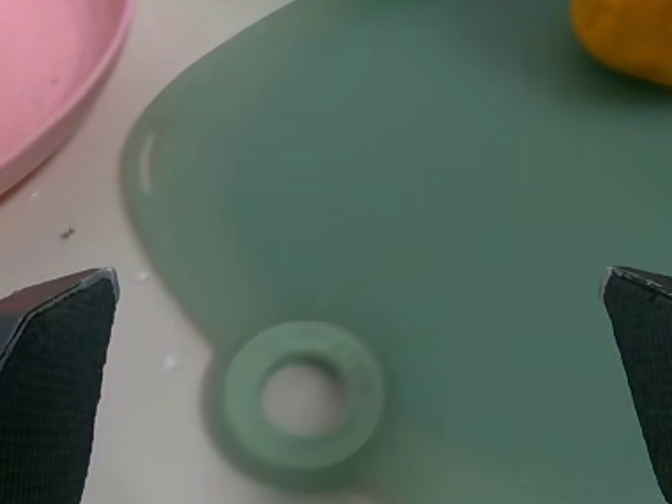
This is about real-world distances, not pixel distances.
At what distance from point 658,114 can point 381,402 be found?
0.13 meters

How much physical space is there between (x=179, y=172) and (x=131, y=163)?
0.01 meters

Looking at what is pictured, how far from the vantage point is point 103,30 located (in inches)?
8.72

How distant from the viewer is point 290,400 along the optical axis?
15.4cm

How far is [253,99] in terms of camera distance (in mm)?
210

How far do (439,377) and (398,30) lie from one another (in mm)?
126

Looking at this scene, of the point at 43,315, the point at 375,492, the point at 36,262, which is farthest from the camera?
the point at 36,262

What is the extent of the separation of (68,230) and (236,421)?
0.07 metres

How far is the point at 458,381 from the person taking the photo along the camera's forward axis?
15.8cm

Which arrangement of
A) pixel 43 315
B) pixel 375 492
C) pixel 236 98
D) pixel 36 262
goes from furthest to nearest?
pixel 236 98 → pixel 36 262 → pixel 375 492 → pixel 43 315

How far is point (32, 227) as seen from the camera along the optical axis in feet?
0.59

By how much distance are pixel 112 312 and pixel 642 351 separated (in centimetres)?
7.1

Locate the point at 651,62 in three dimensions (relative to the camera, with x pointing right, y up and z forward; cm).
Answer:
(9.2, 5.6, 20.7)

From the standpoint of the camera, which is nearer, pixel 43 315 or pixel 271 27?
pixel 43 315

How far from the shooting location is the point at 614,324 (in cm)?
9.9

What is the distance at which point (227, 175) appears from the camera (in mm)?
192

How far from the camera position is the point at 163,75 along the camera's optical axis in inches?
8.55

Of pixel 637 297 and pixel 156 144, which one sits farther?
pixel 156 144

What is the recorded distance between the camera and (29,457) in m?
0.07

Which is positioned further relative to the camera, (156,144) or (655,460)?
(156,144)

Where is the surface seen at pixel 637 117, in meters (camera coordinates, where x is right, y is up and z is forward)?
(0.089, 0.040, 0.211)

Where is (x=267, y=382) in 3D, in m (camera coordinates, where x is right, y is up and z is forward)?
(-0.015, -0.029, 0.156)

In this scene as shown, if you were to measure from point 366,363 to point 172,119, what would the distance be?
0.10 meters
